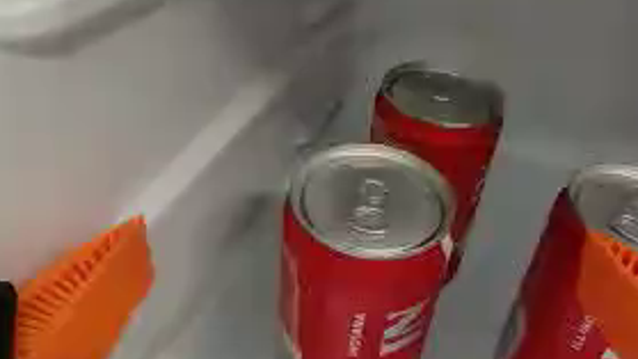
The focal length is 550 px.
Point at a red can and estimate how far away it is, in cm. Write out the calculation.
Pixel: (371, 211)
Opposite edges: (280, 287), (435, 296)
Size in pixels = sqrt((435 - 280)^2 + (296 - 287)^2) = 155 px
Actual size ≈ 5.1 cm
Depth = focal length * actual size / size in pixels = 550 * 5.1 / 155 = 18.1 cm
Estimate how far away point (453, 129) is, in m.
0.224
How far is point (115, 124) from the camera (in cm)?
16.5
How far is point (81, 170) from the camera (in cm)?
15.6
